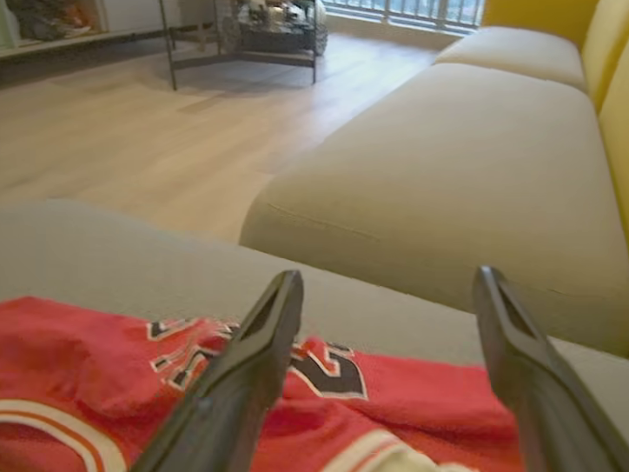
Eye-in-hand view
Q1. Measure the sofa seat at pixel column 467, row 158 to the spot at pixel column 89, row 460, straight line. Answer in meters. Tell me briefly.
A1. Estimated: 0.64m.

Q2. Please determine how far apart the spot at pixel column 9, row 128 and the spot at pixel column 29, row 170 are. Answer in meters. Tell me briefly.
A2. Approximately 0.38m.

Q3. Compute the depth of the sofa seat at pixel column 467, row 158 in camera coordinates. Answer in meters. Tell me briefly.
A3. Around 0.71m.

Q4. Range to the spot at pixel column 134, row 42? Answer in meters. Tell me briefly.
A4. Its depth is about 2.62m.

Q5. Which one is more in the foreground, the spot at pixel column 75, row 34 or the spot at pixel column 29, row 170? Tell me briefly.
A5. The spot at pixel column 29, row 170, it seems.

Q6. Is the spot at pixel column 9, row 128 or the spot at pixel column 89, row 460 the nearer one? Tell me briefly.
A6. The spot at pixel column 89, row 460 is nearer the lens.

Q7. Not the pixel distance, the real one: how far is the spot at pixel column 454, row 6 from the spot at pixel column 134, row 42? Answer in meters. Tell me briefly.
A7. Straight line: 2.06m.

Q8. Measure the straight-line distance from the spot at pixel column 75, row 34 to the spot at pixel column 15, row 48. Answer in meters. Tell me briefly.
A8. ~0.28m

